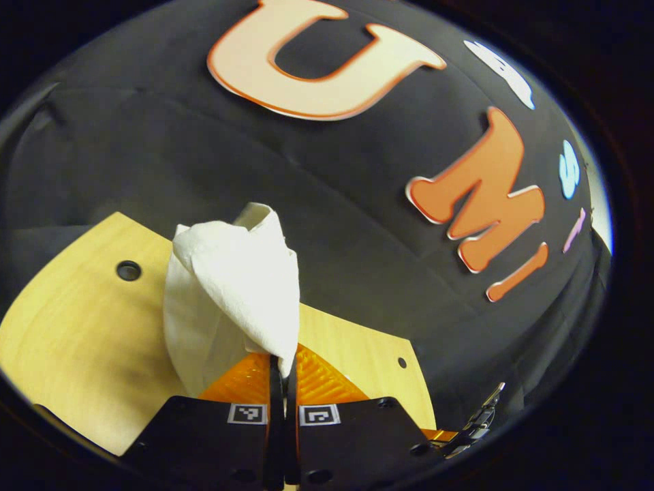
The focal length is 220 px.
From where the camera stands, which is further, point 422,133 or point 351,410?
point 422,133

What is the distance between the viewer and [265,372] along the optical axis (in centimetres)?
8.9

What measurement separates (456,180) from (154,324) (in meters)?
0.583

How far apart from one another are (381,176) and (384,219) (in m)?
0.091

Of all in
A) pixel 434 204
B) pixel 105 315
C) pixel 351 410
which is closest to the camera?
pixel 351 410

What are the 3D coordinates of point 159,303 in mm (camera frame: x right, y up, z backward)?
(-287, -116, -285)

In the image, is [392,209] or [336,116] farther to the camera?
[392,209]

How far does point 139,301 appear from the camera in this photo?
259 mm

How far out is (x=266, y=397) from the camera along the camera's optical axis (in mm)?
68

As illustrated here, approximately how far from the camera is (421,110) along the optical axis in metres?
0.250

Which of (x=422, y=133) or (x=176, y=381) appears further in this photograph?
(x=422, y=133)

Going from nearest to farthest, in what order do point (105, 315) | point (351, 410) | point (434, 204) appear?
point (351, 410) → point (105, 315) → point (434, 204)

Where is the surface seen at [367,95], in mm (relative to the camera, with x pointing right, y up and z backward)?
(73, 243, -241)

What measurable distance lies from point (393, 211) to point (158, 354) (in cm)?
47.4

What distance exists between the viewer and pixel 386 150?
0.978ft

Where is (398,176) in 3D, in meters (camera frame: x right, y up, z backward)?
(0.120, 0.125, -0.328)

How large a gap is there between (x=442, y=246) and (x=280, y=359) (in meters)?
0.424

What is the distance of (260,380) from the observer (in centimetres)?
8.1

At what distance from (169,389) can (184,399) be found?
0.271 meters

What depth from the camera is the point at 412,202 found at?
1.172 ft

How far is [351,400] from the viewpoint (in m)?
0.072

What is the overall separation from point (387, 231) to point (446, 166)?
6.97 inches

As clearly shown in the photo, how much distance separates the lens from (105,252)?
10.02 inches
